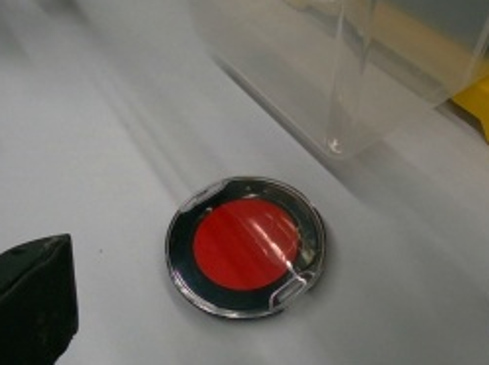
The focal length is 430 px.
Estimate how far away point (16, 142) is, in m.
0.217
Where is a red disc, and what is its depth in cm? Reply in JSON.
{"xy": [246, 246], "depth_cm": 16.3}
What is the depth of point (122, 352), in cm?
15.1
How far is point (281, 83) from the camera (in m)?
0.227
